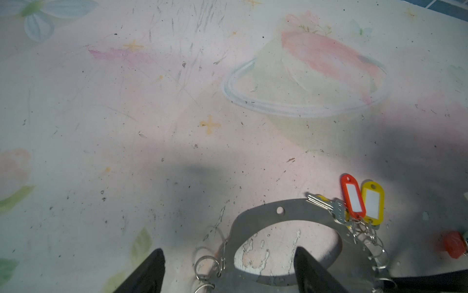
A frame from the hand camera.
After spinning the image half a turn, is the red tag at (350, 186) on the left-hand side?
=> yes
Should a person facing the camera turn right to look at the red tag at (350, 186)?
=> no
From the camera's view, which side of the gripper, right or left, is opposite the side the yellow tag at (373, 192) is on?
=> left
